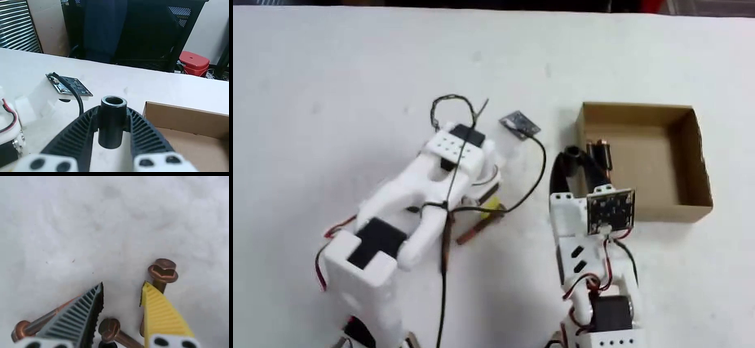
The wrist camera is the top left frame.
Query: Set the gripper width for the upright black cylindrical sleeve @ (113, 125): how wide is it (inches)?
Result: 0.9 in
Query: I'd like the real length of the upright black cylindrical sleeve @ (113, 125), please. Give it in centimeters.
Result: 4.4 cm
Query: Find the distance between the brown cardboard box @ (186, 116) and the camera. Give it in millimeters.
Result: 261 mm
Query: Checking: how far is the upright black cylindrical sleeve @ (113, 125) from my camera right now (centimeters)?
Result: 12.6 cm
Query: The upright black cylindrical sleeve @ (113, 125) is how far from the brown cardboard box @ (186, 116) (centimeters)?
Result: 17.7 cm
